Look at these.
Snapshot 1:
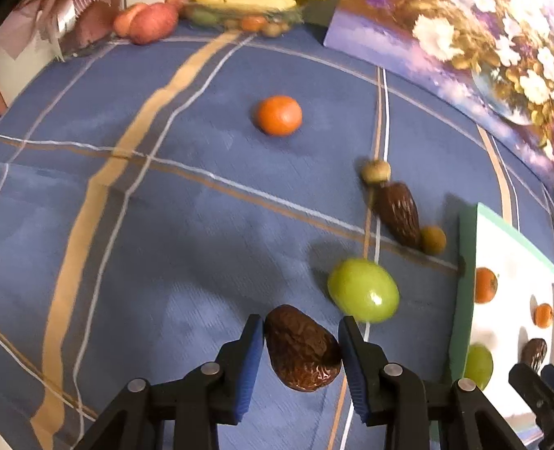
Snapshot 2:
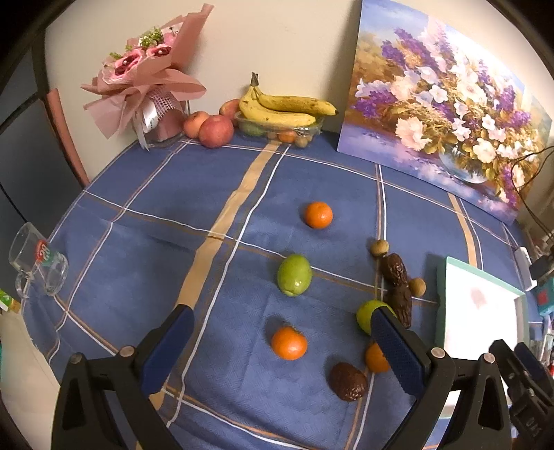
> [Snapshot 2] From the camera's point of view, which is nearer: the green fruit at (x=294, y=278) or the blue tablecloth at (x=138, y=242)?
The green fruit, I think.
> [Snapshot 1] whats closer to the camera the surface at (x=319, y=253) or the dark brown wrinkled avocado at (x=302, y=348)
It looks like the dark brown wrinkled avocado at (x=302, y=348) is nearer.
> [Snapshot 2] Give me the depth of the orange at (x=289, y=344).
About 18.4 centimetres.
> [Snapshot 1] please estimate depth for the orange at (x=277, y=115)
The depth is 19.5 centimetres.
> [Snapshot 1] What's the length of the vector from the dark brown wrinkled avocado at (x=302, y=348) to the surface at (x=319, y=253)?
Approximately 8.9 centimetres.
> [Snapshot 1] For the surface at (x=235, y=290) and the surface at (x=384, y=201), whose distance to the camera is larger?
The surface at (x=384, y=201) is the more distant one.
